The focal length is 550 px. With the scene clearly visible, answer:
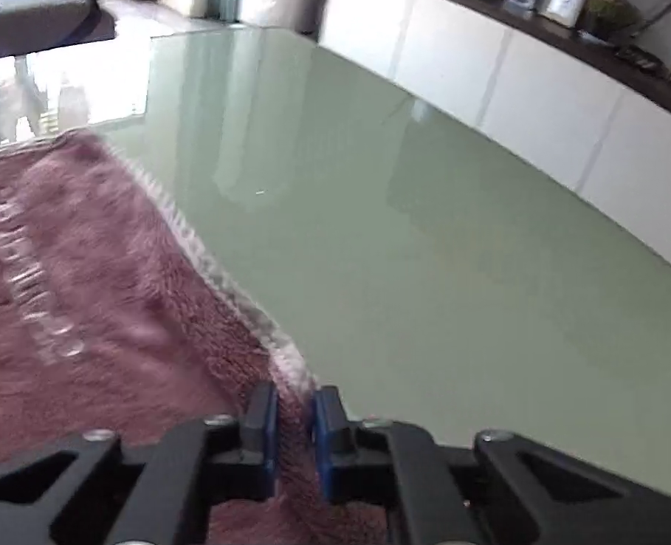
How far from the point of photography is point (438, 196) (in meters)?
0.353

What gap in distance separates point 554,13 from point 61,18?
142.5 cm

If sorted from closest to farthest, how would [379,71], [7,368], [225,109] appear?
[7,368]
[225,109]
[379,71]

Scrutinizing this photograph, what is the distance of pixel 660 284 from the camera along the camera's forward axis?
1.116 feet

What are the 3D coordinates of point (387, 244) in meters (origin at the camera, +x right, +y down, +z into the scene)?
(0.029, -0.016, 0.301)

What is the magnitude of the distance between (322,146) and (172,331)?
0.202 m

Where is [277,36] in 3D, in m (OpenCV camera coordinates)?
(-0.059, -0.253, 0.551)

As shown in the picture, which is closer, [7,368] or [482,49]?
[7,368]

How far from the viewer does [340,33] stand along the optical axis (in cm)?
183.6

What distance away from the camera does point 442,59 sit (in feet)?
5.096

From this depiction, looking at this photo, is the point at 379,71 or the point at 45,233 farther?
the point at 379,71

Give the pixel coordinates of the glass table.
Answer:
(440,255)

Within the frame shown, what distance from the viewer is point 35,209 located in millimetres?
251

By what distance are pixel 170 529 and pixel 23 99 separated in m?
0.391

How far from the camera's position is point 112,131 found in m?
0.332

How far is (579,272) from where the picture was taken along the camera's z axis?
0.325 meters

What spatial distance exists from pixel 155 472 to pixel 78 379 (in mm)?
135

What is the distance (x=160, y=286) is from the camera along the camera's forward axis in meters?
0.230
